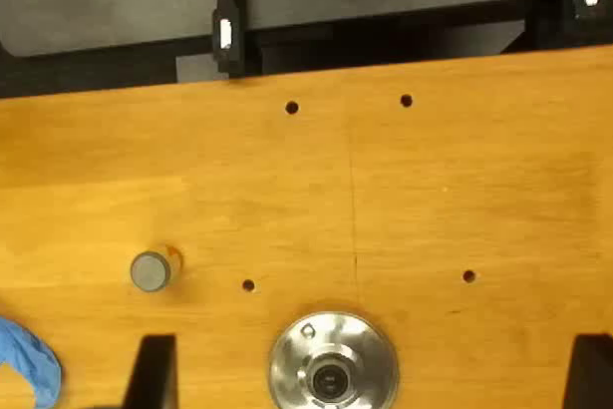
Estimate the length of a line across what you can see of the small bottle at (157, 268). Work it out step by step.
Physical size ≈ 3.9 cm
Endpoints: (131, 280), (181, 258)
Apparent size = √((181 − 131)² + (280 − 258)²) = 55 px
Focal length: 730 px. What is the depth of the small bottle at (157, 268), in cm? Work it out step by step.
Depth = focal length × physical size / apparent size = 730 × 3.9 / 55 = 51.8 cm
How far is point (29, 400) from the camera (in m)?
0.58
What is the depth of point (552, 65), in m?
0.49
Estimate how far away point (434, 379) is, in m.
0.54
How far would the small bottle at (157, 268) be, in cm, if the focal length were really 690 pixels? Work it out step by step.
Depth = focal length × physical size / apparent size = 690 × 3.9 / 55 = 48.9 cm
